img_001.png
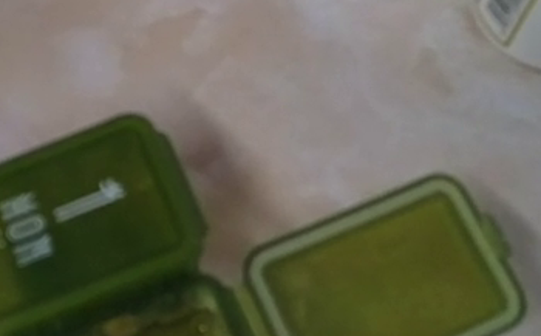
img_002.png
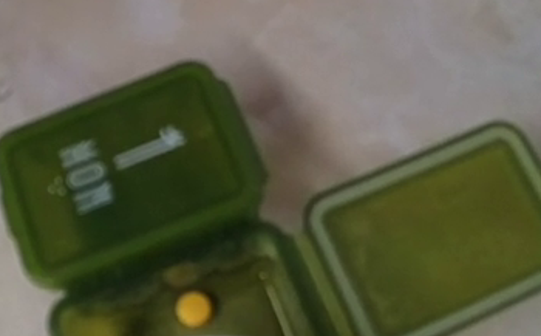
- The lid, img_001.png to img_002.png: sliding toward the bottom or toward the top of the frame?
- Toward the top.
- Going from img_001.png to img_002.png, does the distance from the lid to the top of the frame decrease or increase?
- Decrease.
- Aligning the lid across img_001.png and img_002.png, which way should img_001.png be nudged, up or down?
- Up.
